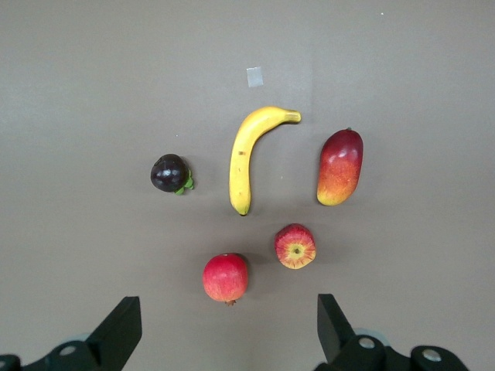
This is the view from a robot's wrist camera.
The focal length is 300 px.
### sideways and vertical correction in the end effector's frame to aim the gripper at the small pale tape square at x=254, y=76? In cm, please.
1.6 centimetres right and 21.4 centimetres up.

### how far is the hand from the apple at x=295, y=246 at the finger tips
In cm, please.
31.2 centimetres.

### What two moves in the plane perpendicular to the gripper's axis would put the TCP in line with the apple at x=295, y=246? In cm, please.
8.0 centimetres right and 5.3 centimetres down.

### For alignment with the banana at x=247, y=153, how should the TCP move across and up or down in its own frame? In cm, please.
0.5 centimetres right and 9.0 centimetres up.

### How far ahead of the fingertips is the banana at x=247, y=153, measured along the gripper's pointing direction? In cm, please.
31.5 centimetres.

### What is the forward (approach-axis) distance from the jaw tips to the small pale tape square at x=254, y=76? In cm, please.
33.9 centimetres.

